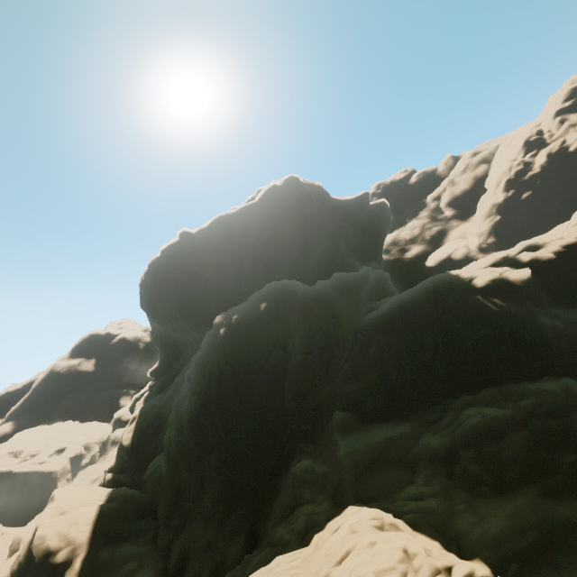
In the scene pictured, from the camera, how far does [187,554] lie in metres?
23.0

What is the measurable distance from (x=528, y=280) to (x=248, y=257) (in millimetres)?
32908

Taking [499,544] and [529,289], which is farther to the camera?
[529,289]

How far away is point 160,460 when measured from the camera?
3266cm

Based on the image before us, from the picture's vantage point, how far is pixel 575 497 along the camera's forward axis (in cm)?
1258

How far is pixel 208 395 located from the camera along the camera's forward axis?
77.0ft

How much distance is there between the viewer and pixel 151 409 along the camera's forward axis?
43.0 meters

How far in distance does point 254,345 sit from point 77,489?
30482 millimetres

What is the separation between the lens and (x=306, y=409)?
2533 centimetres

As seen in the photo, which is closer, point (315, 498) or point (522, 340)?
point (315, 498)

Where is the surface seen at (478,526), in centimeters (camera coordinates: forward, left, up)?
(1193, -785, -982)

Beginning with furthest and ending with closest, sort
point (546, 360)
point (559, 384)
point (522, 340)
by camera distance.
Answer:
point (522, 340), point (546, 360), point (559, 384)

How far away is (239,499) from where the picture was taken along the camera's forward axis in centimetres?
2336

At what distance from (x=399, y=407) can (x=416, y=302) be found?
29.1 ft

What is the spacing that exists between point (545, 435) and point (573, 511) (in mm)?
3678

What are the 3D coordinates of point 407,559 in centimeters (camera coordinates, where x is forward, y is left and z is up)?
(1009, -414, -947)

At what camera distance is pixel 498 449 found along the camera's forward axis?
15.2 meters

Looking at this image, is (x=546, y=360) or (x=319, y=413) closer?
(x=546, y=360)

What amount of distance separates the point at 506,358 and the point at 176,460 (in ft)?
96.5

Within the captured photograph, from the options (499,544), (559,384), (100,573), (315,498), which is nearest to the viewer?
(499,544)

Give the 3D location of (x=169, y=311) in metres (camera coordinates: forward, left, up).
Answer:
(49.94, 20.68, -3.98)

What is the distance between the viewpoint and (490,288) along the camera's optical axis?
77.4ft

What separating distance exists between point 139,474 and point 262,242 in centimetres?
3496
